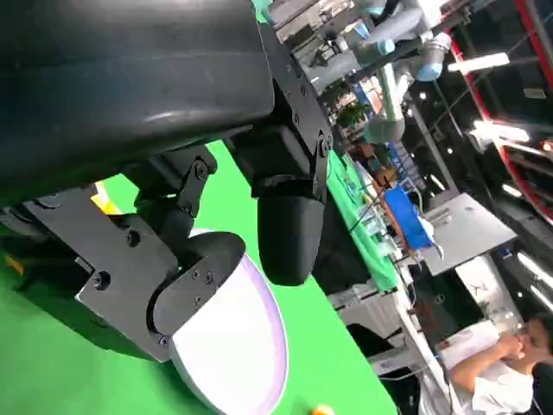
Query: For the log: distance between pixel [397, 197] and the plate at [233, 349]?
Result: Approx. 1.01 m
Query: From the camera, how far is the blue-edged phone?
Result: I don't see the blue-edged phone anywhere in the frame.
